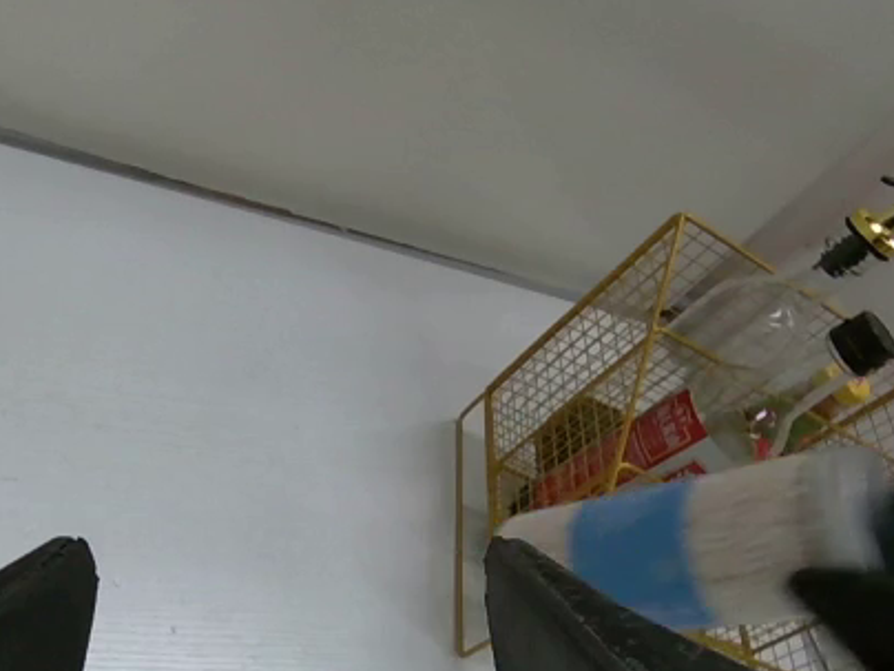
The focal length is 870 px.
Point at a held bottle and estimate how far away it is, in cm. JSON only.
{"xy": [704, 539], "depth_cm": 30.2}
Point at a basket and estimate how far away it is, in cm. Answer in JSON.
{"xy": [583, 393], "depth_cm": 57.6}
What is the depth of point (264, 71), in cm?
62.8
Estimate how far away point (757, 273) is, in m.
0.532
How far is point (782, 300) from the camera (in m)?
0.520
